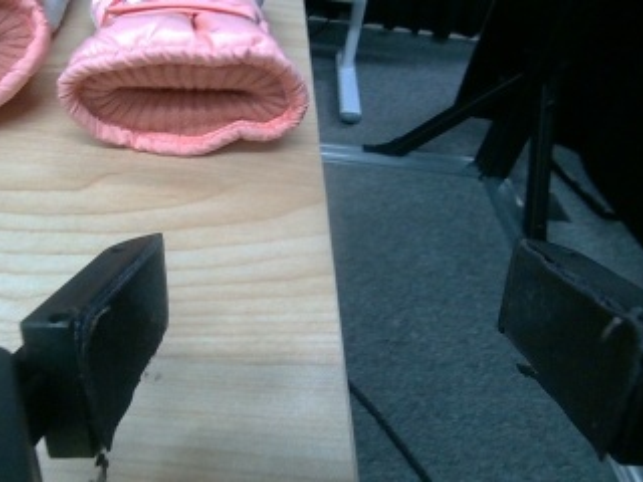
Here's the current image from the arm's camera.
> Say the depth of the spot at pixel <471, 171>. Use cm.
131.0 cm
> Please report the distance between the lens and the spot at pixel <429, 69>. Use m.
1.820 m
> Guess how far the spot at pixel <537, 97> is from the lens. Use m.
1.121 m
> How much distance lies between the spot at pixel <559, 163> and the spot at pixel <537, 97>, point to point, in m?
0.350 m
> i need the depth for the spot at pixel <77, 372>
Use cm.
6.1 cm
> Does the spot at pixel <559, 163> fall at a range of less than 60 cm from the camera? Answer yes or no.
no
